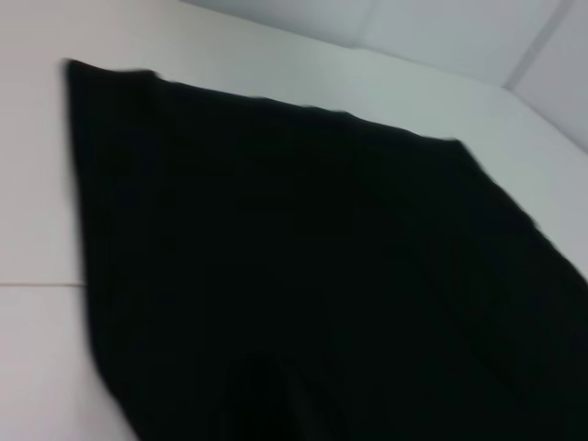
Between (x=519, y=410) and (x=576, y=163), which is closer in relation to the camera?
(x=519, y=410)

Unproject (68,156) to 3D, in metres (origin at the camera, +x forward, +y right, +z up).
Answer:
(0.426, -0.165, 0.051)

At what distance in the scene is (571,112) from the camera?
108.1 cm

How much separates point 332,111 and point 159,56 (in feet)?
0.701

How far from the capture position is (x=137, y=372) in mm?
301

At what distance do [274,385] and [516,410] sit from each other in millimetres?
184

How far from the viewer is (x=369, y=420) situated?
33.5 centimetres

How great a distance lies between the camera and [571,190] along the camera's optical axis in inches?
32.46

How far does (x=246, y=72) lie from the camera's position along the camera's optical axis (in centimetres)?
69.8

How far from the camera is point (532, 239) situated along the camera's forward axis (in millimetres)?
620

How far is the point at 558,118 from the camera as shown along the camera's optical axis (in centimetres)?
110.4

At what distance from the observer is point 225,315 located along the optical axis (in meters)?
0.356

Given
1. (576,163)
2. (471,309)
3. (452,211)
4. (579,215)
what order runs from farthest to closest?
1. (576,163)
2. (579,215)
3. (452,211)
4. (471,309)

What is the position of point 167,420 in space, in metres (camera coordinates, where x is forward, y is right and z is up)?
(0.286, -0.061, -0.099)

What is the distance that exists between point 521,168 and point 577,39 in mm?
431

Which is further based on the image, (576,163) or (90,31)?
(576,163)

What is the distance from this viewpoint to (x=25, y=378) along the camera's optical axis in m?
0.277

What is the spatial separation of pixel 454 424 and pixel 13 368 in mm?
261

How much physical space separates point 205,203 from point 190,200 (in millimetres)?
12

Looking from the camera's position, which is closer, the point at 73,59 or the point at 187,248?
the point at 187,248

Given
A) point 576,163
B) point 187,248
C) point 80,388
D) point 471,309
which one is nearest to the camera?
point 80,388

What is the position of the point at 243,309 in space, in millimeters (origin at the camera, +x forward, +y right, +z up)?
(366, -29, -56)

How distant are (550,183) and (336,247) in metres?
0.492
